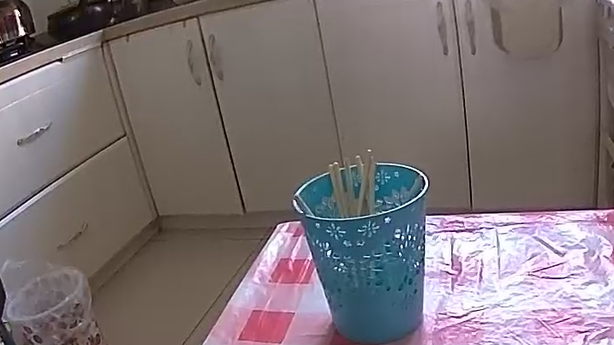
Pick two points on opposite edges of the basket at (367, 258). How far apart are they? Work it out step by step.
Actual size ≈ 11.2 cm
Edges: (312, 254), (424, 254)
Apparent size = 424 - 312 = 112 px
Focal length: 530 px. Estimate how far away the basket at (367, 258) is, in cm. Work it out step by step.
Distance from the camera = focal length · actual size / apparent size = 530 · 11.2 / 112 = 53.0 cm
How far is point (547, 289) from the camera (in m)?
0.586
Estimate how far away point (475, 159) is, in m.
1.452
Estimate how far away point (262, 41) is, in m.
1.425
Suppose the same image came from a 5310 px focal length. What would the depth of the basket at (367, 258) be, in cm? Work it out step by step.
Distance from the camera = focal length · actual size / apparent size = 5310 · 11.2 / 112 = 531.0 cm
